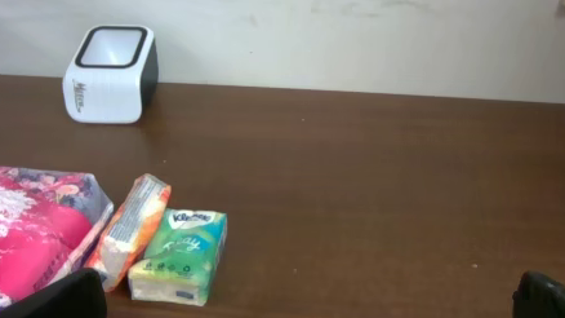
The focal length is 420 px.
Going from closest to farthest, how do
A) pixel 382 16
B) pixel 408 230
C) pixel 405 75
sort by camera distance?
pixel 408 230 < pixel 382 16 < pixel 405 75

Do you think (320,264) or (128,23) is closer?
(320,264)

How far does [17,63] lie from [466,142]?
652 millimetres

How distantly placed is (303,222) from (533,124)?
377 millimetres

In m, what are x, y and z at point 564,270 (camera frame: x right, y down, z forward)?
(0.227, 0.090, 0.326)

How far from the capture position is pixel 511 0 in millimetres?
529

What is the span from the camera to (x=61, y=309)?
0.083 metres

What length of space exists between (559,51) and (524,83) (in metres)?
0.062

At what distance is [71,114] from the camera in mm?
517

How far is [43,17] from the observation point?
0.599 m

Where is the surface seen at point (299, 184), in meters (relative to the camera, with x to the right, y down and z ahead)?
(0.018, 0.025, 0.422)

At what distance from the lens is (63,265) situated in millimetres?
287

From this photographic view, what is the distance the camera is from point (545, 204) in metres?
0.399

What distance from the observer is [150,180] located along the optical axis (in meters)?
0.331

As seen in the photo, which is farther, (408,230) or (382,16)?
(382,16)

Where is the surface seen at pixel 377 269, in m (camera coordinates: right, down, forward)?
(0.075, 0.086, 0.328)

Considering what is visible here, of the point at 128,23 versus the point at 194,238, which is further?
the point at 128,23

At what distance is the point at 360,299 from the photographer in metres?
0.304

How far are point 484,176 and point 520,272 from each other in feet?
0.448

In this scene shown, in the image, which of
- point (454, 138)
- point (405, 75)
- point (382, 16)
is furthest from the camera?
point (405, 75)

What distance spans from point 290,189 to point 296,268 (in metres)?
0.101

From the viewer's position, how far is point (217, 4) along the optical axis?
1.865 feet

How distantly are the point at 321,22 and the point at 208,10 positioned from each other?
0.517ft
